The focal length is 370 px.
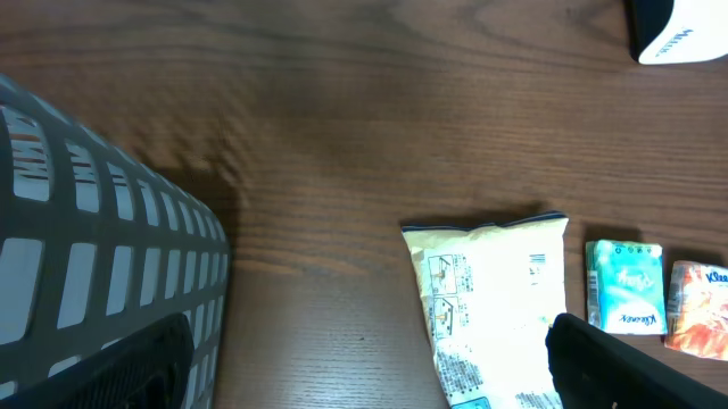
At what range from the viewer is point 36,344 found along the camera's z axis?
10.9 cm

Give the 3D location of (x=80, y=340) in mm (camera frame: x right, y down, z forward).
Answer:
(-99, 47, 127)

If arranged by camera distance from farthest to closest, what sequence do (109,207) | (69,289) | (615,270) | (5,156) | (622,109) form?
1. (622,109)
2. (615,270)
3. (109,207)
4. (69,289)
5. (5,156)

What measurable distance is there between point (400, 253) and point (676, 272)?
0.231 meters

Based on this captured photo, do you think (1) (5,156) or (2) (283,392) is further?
(2) (283,392)

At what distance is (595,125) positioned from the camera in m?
0.344

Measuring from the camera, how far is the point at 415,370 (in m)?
0.311

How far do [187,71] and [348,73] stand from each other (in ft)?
0.504

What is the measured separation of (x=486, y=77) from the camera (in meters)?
0.350

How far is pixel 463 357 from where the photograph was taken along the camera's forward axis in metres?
0.279

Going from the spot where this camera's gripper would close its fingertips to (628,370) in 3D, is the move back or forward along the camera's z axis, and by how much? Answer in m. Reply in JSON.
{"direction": "back", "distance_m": 0.030}

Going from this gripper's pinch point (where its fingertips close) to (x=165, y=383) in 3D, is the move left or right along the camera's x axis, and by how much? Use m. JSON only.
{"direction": "left", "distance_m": 0.047}

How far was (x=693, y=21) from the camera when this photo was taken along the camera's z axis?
0.986 feet

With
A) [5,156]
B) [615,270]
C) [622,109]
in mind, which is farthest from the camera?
[622,109]

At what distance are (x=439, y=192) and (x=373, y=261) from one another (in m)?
0.086

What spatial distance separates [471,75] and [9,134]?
0.333 m

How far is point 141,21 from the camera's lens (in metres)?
0.356

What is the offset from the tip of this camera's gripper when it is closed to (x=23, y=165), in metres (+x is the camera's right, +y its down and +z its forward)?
(-0.102, -0.046, 0.014)

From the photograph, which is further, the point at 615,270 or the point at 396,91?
the point at 396,91

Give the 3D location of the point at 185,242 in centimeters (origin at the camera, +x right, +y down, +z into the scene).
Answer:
(-10.5, 2.2, 21.3)

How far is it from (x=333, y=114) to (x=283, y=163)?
65 millimetres

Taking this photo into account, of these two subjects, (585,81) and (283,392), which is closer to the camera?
(283,392)

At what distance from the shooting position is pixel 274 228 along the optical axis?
32.8 cm

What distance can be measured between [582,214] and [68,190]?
362 mm

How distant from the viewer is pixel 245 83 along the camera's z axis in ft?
1.139

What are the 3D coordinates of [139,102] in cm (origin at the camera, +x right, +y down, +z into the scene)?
(-21.4, -9.6, 34.4)

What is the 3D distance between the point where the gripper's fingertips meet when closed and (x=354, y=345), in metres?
0.235
